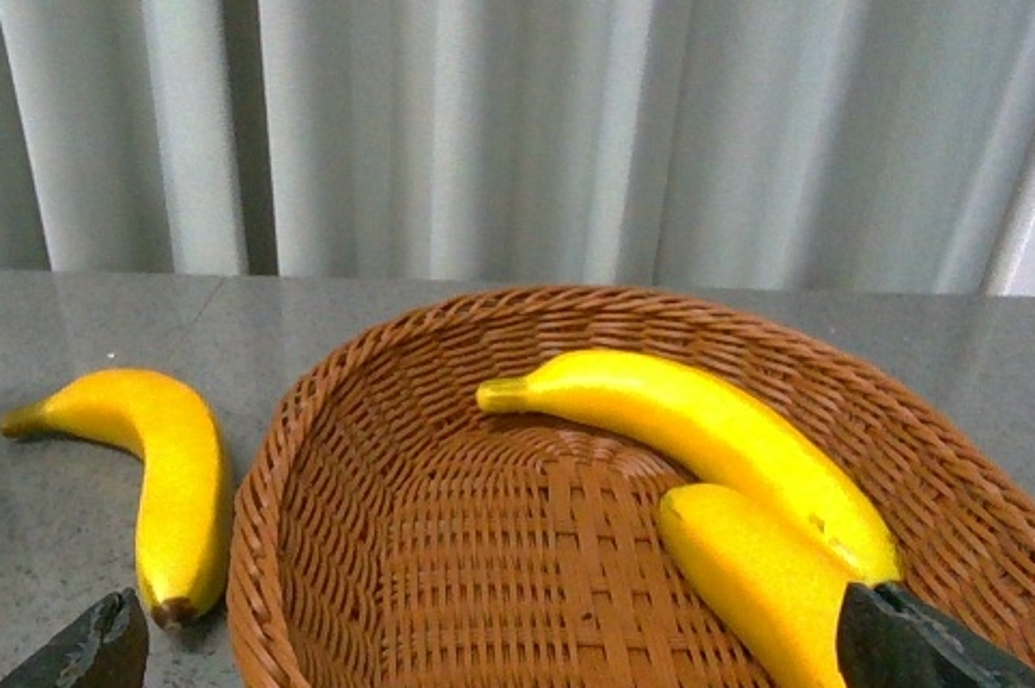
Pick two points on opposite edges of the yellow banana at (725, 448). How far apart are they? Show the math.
True size ≈ 15.6 cm
Opposite edges: (541, 367), (878, 516)
Size in the image = sqrt((878 - 541)^2 + (516 - 367)^2) = 368 px
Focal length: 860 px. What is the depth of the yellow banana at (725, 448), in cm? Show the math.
Depth = focal length * true size / size in the image = 860 * 15.6 / 368 = 36.5 cm
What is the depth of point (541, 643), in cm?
30.0
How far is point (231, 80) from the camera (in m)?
0.586
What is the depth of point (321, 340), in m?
0.538
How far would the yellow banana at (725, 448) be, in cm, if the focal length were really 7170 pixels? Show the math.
Depth = focal length * true size / size in the image = 7170 * 15.6 / 368 = 303.9 cm
